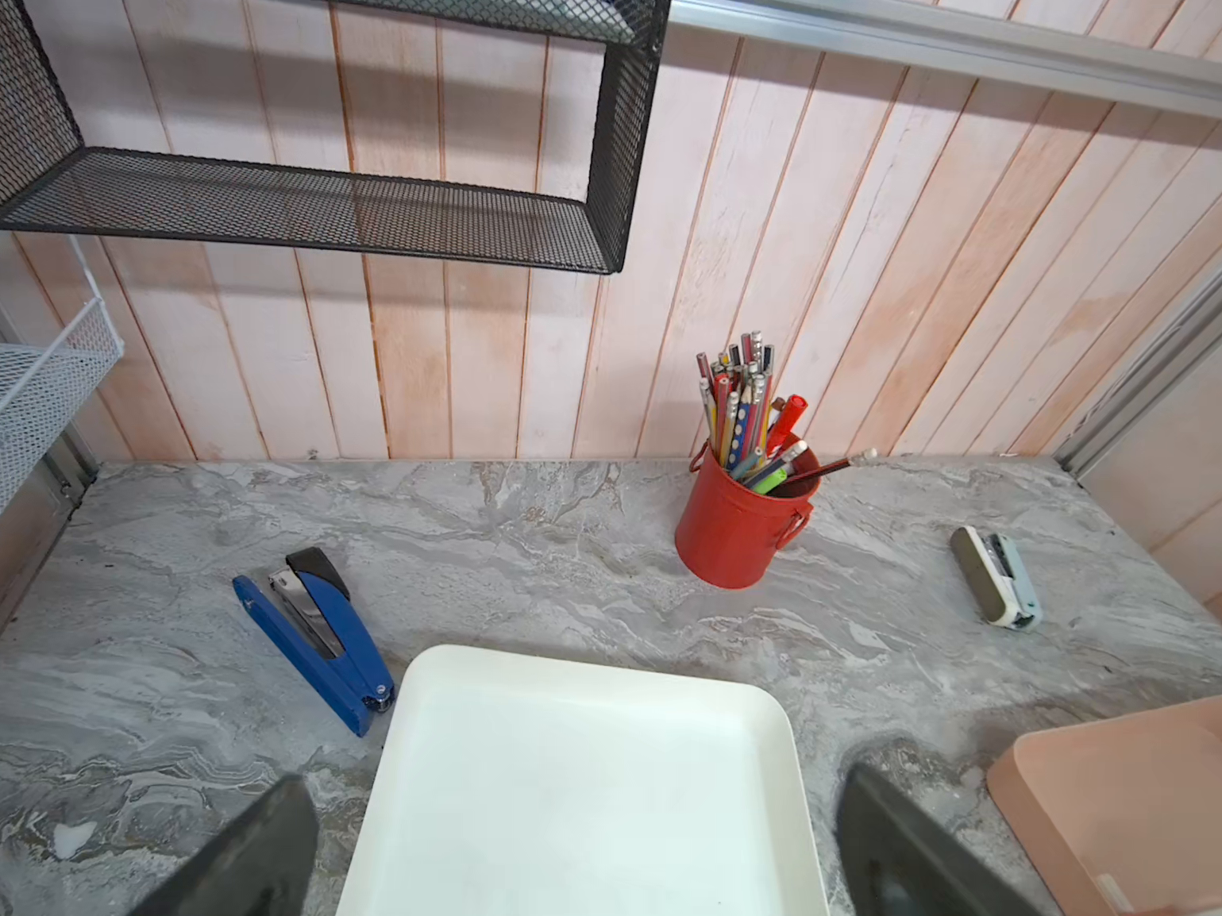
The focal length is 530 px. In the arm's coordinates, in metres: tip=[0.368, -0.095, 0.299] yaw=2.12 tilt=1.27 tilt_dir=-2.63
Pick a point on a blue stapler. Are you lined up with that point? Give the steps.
Blue stapler: at (318, 634)
Where the gripper would land if lowered vertically: below the picture
Gap right in the picture ≈ -0.156 m
Gap up in the picture ≈ 0.174 m
Picture right, in the arm's axes = (cos(yaw), sin(yaw)) = (cos(2.12), sin(2.12)) = (-0.522, 0.853)
Picture up, in the arm's axes = (-sin(yaw), cos(yaw)) = (-0.853, -0.522)
Move = gap right × picture right + gap up × picture up = -0.156 × (-0.522, 0.853) + 0.174 × (-0.853, -0.522) = (-0.067, -0.224) m
Target = tip + move = (0.368, -0.095) + (-0.067, -0.224) = (0.301, -0.319) m
Distance to move = √((-0.067)² + (-0.224)²) = 0.234 m
Lined up (within 0.02 m)? 0.234 ≥ 0.02, so no
